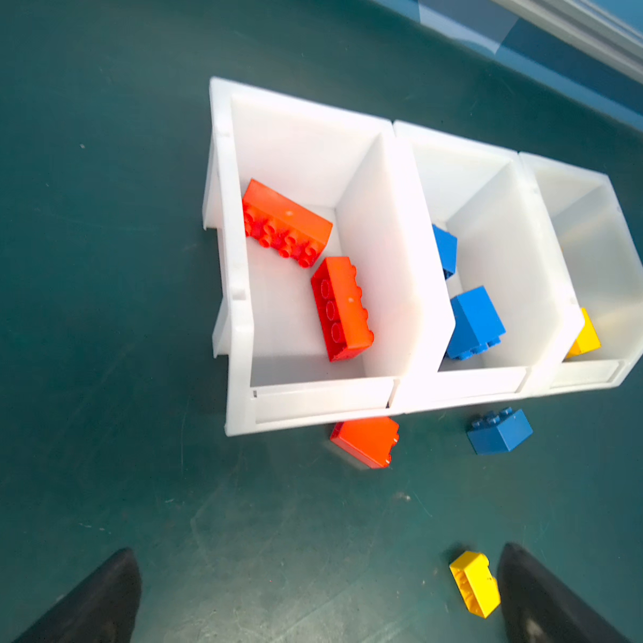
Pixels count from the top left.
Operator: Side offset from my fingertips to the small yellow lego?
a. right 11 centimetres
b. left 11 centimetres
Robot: a. right 11 centimetres
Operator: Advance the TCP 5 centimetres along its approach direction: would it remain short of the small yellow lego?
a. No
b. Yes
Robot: b. Yes
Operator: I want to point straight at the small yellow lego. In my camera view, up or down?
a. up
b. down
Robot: b. down
